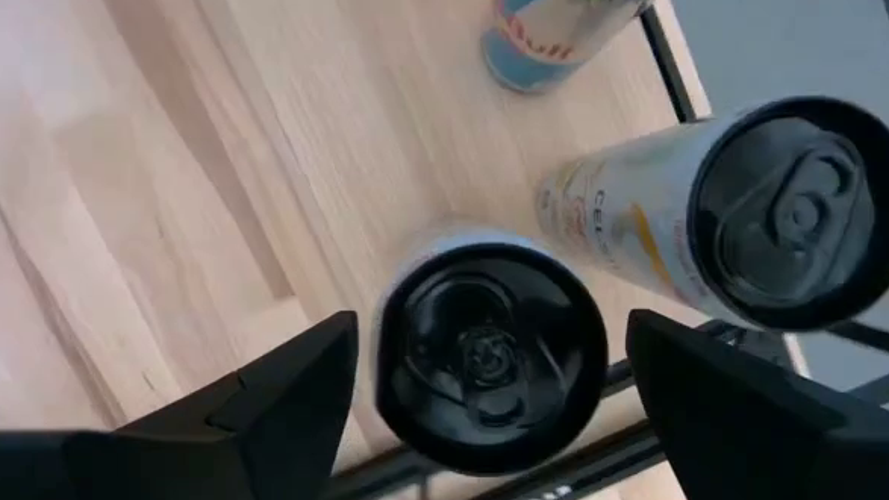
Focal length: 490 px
Gripper-to-black lid seen at (804, 196) alignment offset, please.
(A) left: 72 millimetres and down: 26 millimetres (B) right: 72 millimetres and up: 26 millimetres (C) left: 72 millimetres and up: 26 millimetres (D) right: 72 millimetres and down: 26 millimetres

(B)

For a student exercise: find the displacement, in the gripper frame, from the fingertips to the can seen at (562, 8).
(A) left: 23 millimetres, down: 70 millimetres and forward: 68 millimetres (B) left: 23 millimetres, up: 70 millimetres and forward: 68 millimetres (C) right: 23 millimetres, up: 70 millimetres and forward: 68 millimetres (D) right: 23 millimetres, down: 70 millimetres and forward: 68 millimetres

(C)

After going 30 millimetres forward, am I still short of the black lid seen at (804, 196)?
(A) Yes (B) No

(B)

